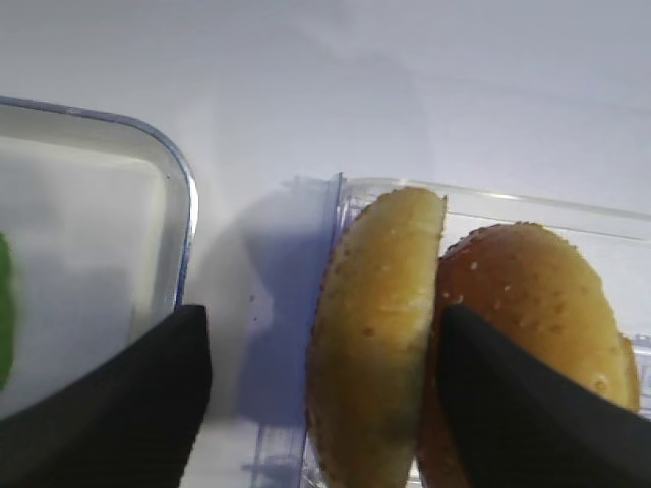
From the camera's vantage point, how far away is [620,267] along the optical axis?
0.724 feet

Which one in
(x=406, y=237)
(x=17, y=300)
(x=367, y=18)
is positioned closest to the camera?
(x=406, y=237)

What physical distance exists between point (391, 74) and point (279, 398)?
0.143 meters

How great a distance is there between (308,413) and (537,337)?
59 millimetres

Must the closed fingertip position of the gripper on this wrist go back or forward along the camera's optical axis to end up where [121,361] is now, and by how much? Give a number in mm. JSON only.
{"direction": "back", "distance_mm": 34}

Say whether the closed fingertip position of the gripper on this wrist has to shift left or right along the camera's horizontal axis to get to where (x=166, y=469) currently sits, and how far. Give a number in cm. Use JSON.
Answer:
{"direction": "left", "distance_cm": 3.0}

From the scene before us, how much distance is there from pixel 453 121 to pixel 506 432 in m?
0.156

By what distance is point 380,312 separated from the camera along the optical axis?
4.40 inches

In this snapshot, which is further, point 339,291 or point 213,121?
point 213,121

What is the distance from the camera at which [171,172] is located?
0.638 ft

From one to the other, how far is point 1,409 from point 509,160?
0.744 feet

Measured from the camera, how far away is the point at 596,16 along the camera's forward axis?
22.3 centimetres

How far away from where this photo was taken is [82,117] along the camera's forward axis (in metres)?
0.173

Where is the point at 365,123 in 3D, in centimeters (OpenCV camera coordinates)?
(1.6, -4.5, 21.0)

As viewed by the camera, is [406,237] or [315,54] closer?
[406,237]

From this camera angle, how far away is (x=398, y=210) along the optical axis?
127 mm

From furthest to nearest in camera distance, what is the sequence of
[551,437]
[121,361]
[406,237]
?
[406,237] > [121,361] > [551,437]

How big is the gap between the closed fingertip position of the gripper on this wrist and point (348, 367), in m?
0.013

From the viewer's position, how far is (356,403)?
0.364 ft

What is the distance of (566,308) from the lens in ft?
0.388

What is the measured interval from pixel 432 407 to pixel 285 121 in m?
0.130

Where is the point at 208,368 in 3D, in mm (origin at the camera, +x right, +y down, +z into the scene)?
(-28, 33, 118)

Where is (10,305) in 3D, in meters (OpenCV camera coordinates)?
(-0.120, 0.029, 0.189)

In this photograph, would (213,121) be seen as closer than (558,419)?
No

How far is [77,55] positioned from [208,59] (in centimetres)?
5.0

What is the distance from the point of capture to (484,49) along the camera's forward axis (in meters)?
0.217

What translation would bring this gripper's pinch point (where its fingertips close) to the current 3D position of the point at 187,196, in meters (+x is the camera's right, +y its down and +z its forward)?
(-0.050, -0.037, 0.055)
